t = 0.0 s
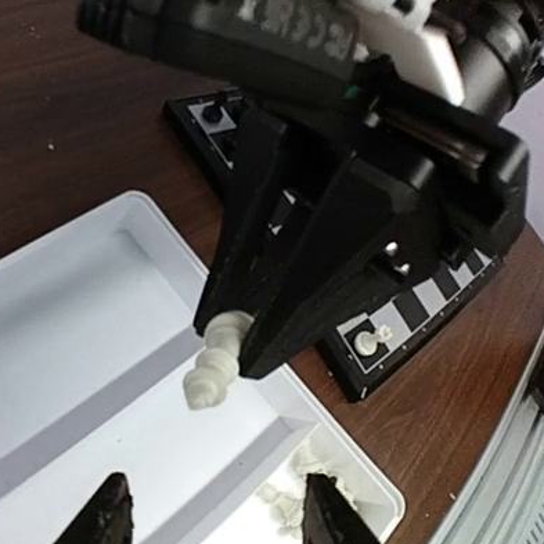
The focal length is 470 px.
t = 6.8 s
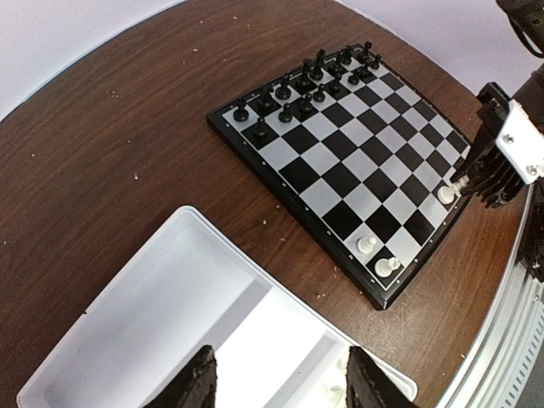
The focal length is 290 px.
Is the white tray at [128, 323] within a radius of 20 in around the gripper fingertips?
Yes.
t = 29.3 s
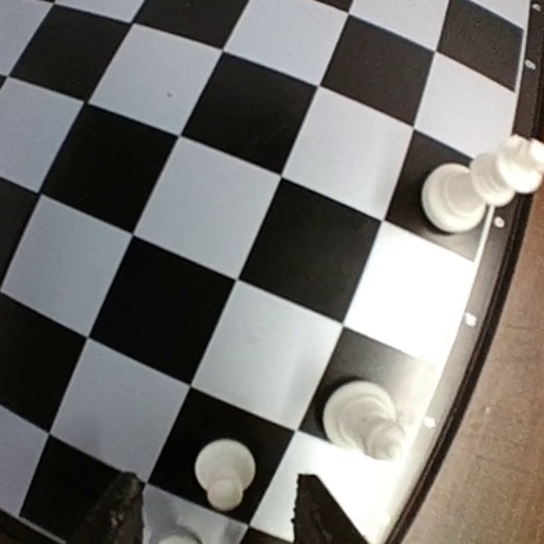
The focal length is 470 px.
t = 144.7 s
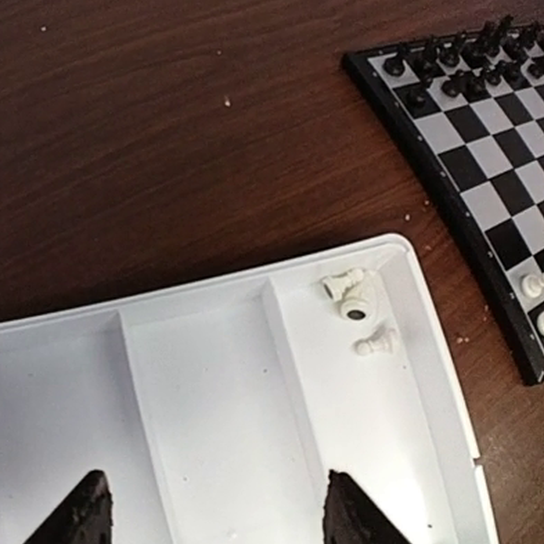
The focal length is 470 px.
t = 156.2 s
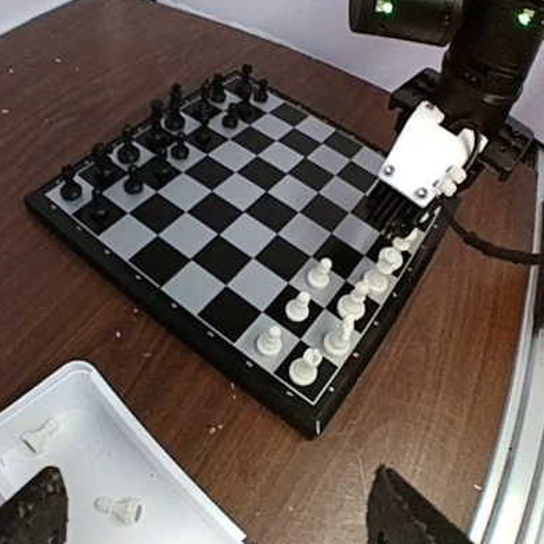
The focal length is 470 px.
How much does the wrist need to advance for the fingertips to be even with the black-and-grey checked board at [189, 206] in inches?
11.1
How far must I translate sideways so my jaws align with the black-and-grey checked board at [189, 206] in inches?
0.9 left
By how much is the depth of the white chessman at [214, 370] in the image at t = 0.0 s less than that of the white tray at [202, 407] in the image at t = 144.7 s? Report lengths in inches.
4.7
